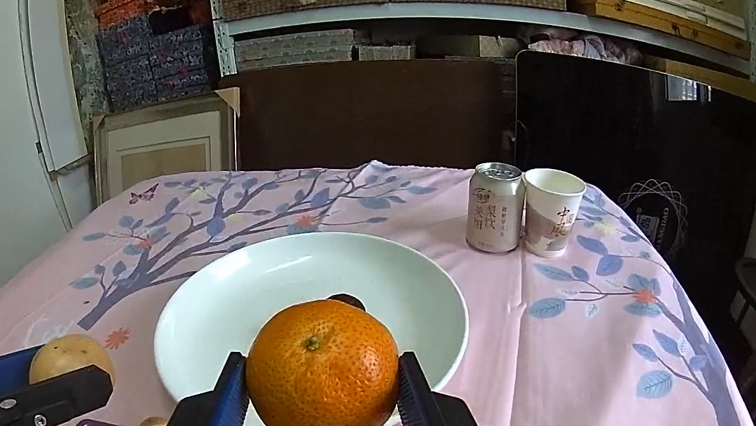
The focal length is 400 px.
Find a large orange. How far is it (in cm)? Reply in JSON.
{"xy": [323, 362], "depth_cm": 10.3}
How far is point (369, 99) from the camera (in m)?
1.13
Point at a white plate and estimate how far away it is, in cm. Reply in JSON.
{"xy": [217, 312], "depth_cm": 37.0}
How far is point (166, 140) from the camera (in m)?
1.29
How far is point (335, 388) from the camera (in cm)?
10.0
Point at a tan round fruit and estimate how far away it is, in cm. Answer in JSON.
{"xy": [68, 353], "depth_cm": 14.3}
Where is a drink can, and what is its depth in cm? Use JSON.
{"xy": [497, 185], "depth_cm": 39.0}
